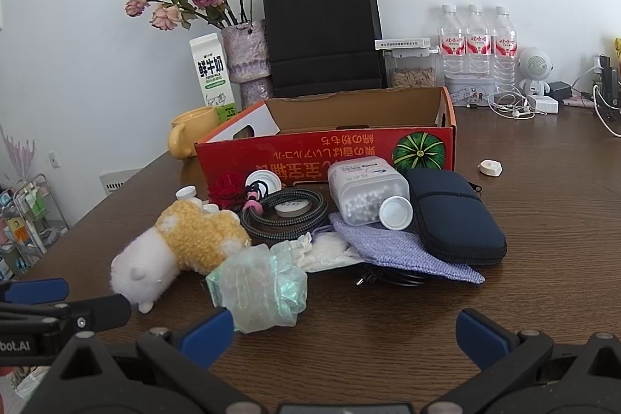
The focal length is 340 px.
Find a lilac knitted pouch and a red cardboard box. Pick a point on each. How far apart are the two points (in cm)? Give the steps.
Lilac knitted pouch: pixel (382, 247), depth ≈ 23.4 cm
Red cardboard box: pixel (297, 137), depth ≈ 37.3 cm
Offset across the image ≈ 14.0 cm
Depth offset = 37.3 - 23.4 = 13.9 cm
Straight-line distance = √(offset across the image² + depth offset²) = √(14.0² + 13.9²) = 19.7 cm
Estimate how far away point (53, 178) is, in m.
1.280
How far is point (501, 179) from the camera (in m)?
0.375
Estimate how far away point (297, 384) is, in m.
0.194
